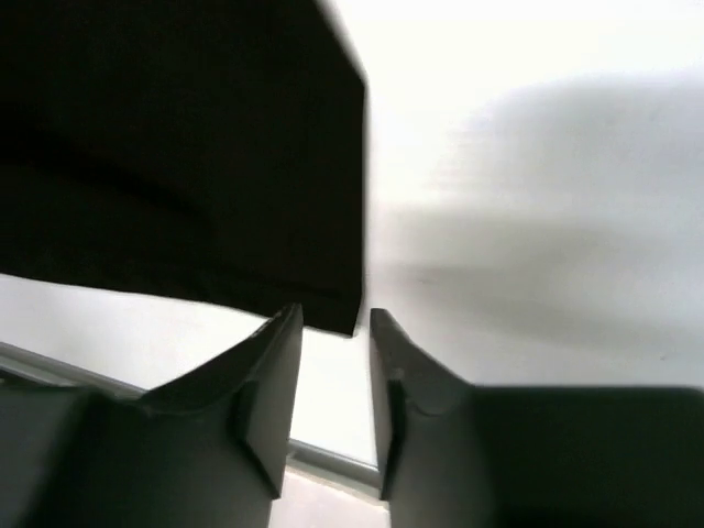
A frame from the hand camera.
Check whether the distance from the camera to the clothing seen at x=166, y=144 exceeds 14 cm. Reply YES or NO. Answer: YES.
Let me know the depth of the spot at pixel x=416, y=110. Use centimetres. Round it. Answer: About 17 cm.
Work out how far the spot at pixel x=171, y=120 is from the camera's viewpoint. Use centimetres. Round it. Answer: About 23 cm.
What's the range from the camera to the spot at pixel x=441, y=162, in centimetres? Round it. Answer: About 18 cm.
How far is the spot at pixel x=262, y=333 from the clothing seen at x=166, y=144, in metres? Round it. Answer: About 0.17 m.
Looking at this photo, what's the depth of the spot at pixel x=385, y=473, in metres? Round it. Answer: About 0.09 m.
